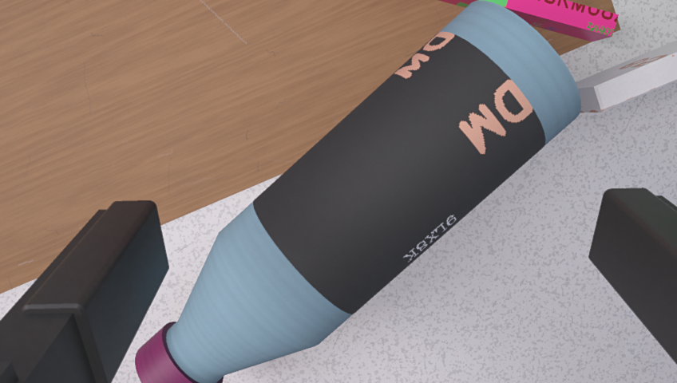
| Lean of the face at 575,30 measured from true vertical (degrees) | 1° |
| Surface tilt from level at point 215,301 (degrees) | 40° |
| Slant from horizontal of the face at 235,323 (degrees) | 23° |
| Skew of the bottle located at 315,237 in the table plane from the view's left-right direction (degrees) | 42° |
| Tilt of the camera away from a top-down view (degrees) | 9° |
